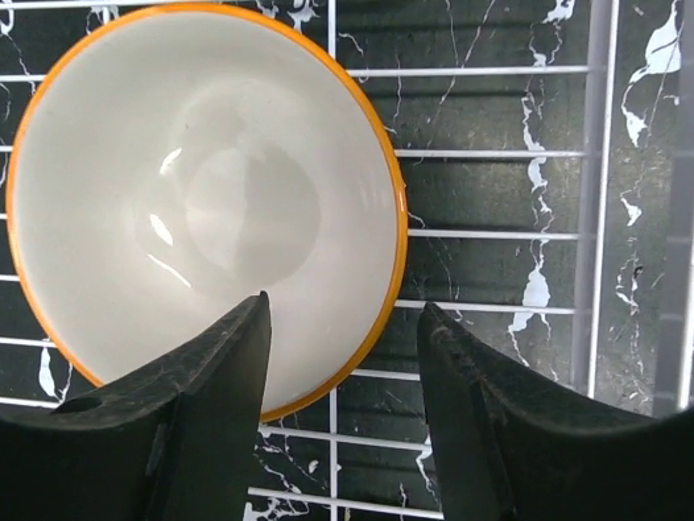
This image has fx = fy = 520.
Estimate the camera's range to the spot at pixel [223, 310].
a: 3.6 in
b: 7.1 in
c: 1.0 in
d: 1.9 in
b
the depth at the spot at pixel [321, 235]?
a: 6.9 in
b: 4.8 in
a
Tell me which of the spot at pixel [252, 206] and the spot at pixel [582, 218] is more distant from the lens.
a: the spot at pixel [252, 206]
b: the spot at pixel [582, 218]
b
What's the depth to the spot at pixel [655, 244]?
a: 2.2 in
b: 4.2 in
c: 8.1 in
c
